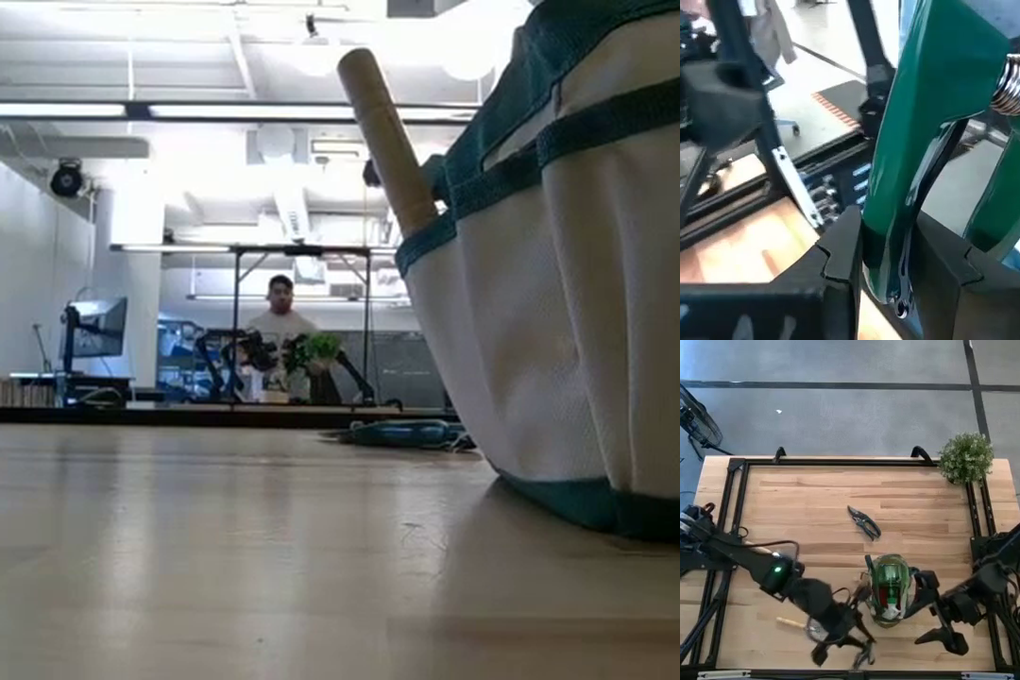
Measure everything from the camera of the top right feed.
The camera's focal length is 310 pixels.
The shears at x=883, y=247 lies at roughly 8.8 cm from the camera.
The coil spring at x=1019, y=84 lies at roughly 7.2 cm from the camera.
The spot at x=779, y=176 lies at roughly 56.0 cm from the camera.
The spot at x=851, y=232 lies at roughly 8.4 cm from the camera.
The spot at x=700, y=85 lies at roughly 18.8 cm from the camera.
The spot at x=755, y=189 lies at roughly 60.7 cm from the camera.
